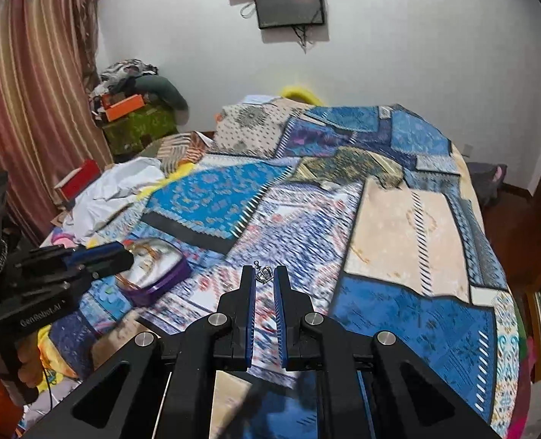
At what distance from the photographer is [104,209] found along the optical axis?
0.681 m

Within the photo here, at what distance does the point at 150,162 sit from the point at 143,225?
76.3cm

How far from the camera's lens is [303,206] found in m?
0.360

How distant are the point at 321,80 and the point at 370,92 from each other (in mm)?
317

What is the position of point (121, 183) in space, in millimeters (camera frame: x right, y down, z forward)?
(-595, -144, 798)

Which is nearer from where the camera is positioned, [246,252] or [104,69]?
[246,252]

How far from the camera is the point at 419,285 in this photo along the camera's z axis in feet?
0.700

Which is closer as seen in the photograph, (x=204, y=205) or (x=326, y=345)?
(x=326, y=345)

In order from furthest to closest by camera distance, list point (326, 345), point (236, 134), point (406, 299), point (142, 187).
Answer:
point (142, 187) → point (236, 134) → point (406, 299) → point (326, 345)

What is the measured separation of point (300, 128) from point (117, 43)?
2.025 meters

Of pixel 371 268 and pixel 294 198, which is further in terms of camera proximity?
pixel 294 198

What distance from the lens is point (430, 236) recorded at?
10.86 inches

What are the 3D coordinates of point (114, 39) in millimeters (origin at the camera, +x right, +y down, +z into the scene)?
(-1384, -1626, 1272)

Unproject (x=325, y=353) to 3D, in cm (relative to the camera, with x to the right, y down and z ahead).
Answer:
(1.8, 4.2, 6.4)

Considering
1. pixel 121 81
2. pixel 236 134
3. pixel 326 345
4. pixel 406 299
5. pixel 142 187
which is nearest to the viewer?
pixel 326 345

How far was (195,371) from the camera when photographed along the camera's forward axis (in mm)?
54

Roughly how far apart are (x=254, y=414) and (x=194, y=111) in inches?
75.55

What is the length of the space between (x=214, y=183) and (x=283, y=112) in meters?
0.394

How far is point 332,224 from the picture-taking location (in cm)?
28.3

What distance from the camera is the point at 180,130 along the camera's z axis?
179.9 cm

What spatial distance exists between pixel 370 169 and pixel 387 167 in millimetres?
44

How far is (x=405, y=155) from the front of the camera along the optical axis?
542mm

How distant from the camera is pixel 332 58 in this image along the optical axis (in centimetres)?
113.4
